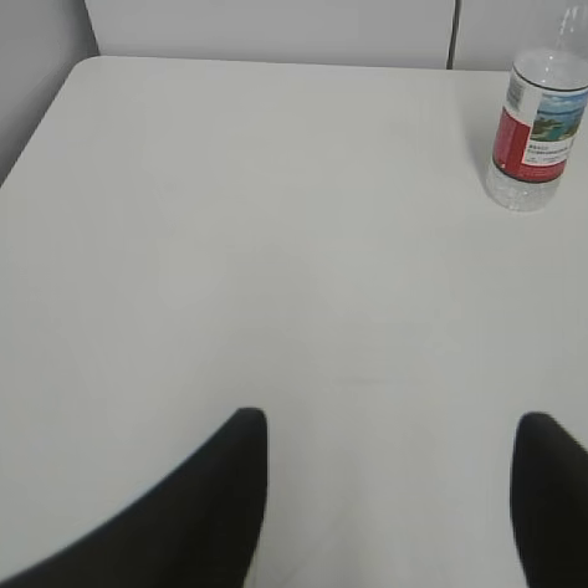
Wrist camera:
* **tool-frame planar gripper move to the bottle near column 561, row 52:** Right: 5 in, up: 3 in
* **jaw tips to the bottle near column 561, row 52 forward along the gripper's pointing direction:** 14 in
